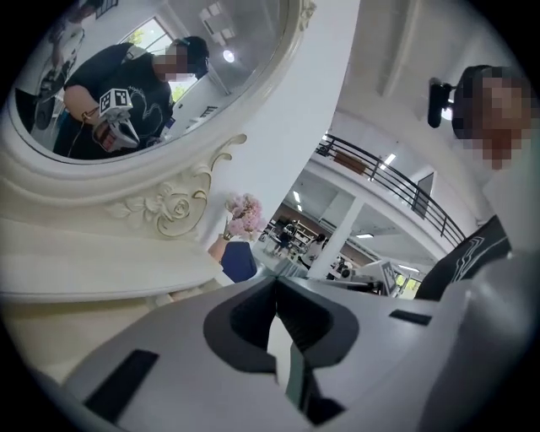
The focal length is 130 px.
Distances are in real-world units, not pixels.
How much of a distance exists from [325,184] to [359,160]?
112.8 cm

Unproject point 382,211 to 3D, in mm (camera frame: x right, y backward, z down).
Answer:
(2450, -2312, -95)

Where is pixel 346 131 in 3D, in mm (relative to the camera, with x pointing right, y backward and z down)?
(2254, -3139, -2572)

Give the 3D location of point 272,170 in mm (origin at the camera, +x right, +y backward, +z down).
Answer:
(4, -606, -225)

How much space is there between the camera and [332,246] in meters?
2.48

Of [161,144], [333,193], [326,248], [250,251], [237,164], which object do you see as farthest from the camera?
[333,193]

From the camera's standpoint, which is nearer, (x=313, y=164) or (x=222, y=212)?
(x=222, y=212)

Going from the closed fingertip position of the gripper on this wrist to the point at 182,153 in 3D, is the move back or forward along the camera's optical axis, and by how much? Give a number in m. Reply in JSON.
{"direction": "forward", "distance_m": 0.073}

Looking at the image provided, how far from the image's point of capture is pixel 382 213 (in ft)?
7.63

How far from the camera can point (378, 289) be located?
5.82 inches

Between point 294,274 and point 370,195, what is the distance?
2467 mm

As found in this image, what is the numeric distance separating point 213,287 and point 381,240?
5.12m

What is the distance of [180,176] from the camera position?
0.21 metres

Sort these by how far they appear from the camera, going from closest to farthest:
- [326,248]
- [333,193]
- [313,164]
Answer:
[326,248] < [313,164] < [333,193]

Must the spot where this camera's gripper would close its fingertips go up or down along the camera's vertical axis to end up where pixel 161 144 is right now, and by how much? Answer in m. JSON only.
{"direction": "up", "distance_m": 0.180}

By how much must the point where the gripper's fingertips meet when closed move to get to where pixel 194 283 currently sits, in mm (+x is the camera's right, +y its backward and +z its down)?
(-163, -104, 83)

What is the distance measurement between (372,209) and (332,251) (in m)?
1.41

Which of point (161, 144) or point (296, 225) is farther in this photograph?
point (296, 225)

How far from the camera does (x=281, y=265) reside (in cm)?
262.8

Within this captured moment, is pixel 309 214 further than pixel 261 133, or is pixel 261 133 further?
pixel 309 214

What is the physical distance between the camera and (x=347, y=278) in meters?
0.21

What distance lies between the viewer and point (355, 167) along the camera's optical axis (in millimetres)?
2819

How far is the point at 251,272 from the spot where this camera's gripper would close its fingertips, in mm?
840

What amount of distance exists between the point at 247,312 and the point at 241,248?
707 mm

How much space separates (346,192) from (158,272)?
329.7cm

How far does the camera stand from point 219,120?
20.8 cm

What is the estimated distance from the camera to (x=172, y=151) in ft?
0.55
